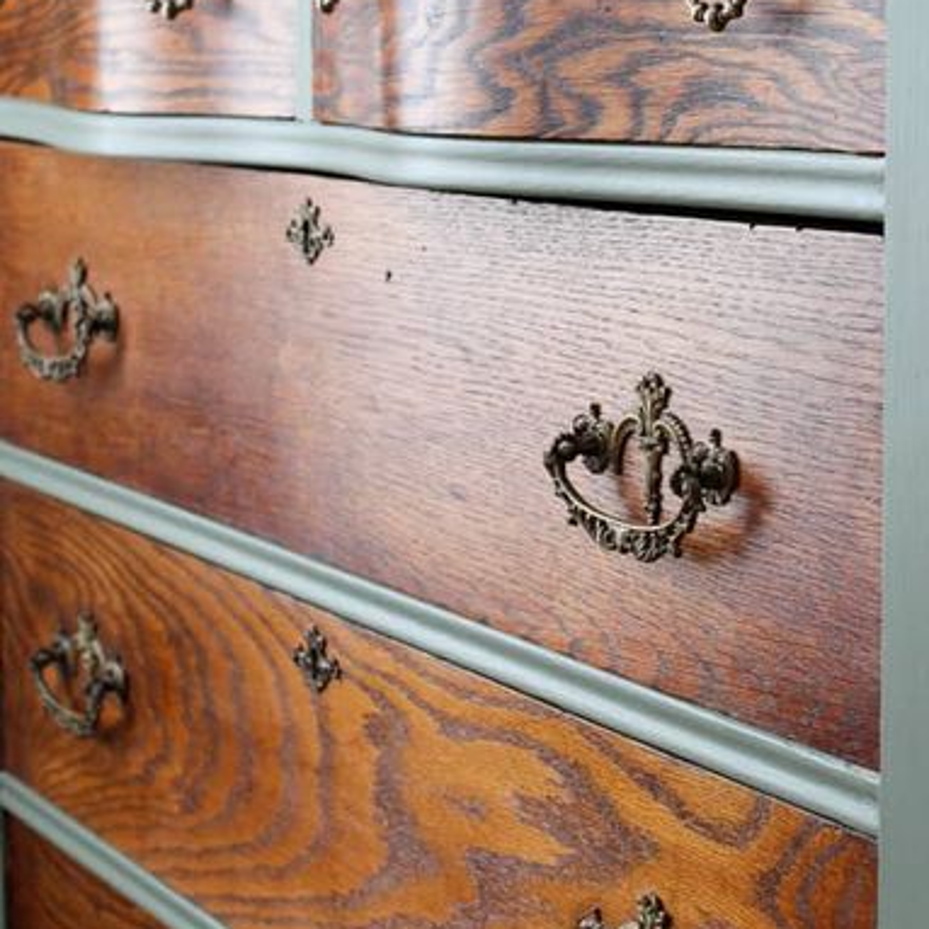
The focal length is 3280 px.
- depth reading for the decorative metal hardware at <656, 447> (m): 1.45
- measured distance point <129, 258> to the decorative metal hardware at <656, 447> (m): 0.52
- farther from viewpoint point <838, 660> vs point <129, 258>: point <129, 258>
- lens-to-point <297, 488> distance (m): 1.72
